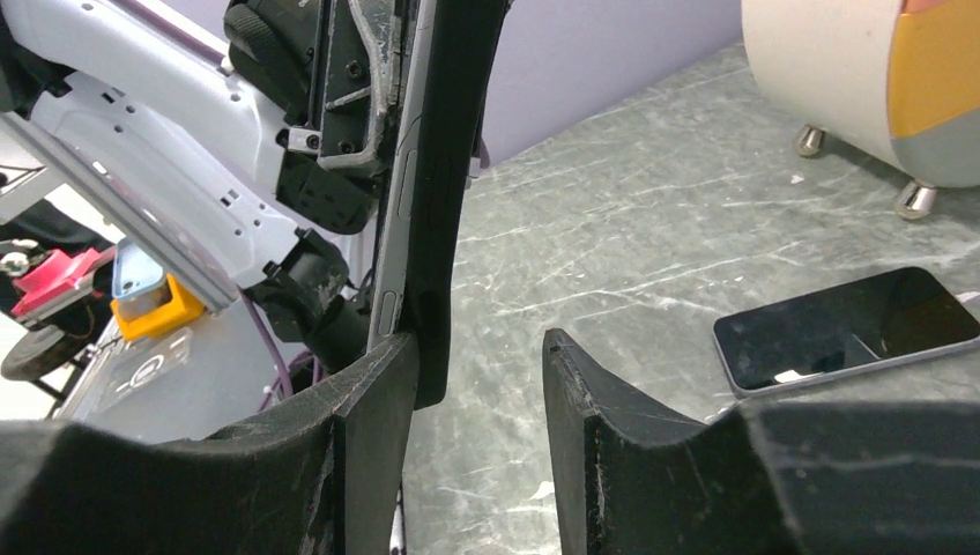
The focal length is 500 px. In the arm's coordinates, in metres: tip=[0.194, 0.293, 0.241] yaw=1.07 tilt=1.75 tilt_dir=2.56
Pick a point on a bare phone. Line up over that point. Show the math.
Bare phone: pixel (886, 320)
Where the gripper would land: below the picture
Error right in the picture ≈ 0.195 m
Error up in the picture ≈ 0.136 m
Picture right, in the arm's axes = (cos(yaw), sin(yaw)) = (cos(1.07), sin(1.07)) = (0.480, 0.877)
Picture up, in the arm's axes = (-sin(yaw), cos(yaw)) = (-0.877, 0.480)
Move = error right · picture right + error up · picture up = 0.195 · (0.480, 0.877) + 0.136 · (-0.877, 0.480) = (-0.026, 0.236) m
New position = tip + move = (0.194, 0.293) + (-0.026, 0.236) = (0.168, 0.529) m
Distance to move = √((-0.026)² + 0.236²) = 0.237 m
Lined up before the move (within 0.02 m)? 0.237 ≥ 0.02, so no
